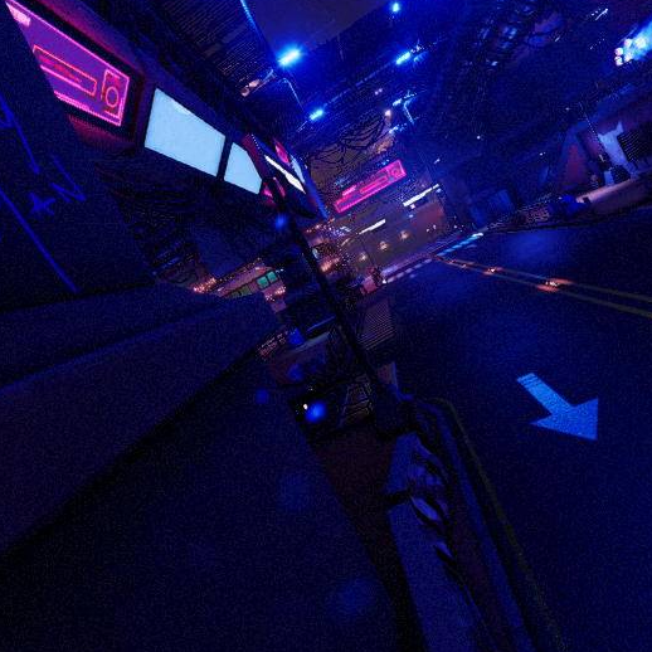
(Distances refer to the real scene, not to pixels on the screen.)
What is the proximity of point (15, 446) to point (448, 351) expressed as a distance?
1258 centimetres

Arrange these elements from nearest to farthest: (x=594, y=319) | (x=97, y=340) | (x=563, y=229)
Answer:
(x=97, y=340), (x=594, y=319), (x=563, y=229)

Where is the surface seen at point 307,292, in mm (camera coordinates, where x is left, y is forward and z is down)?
(1466, 30034, -2574)

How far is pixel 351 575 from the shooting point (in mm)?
4073

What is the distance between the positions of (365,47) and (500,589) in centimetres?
3838

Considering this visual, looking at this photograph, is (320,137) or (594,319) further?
(320,137)

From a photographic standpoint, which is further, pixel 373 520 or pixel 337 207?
pixel 337 207

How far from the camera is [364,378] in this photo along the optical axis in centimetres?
1464

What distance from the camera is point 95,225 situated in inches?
133

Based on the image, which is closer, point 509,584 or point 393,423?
point 509,584

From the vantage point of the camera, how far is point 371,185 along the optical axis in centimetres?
6497

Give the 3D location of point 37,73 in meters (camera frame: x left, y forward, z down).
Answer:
(2.79, 3.54, -2.43)

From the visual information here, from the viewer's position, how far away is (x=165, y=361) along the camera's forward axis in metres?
2.30

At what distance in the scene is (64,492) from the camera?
4.66 feet

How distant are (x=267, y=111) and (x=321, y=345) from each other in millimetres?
13351

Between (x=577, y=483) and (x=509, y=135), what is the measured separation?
48.6 meters

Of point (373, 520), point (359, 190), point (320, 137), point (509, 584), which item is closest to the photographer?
point (509, 584)

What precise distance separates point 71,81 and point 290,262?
934 inches

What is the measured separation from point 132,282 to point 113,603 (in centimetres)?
258

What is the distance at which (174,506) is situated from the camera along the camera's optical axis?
89.7 inches

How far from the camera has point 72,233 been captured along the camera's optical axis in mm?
3071

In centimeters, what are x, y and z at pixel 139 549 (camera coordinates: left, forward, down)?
(91, 195, 107)

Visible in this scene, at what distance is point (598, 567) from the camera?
4.51 m
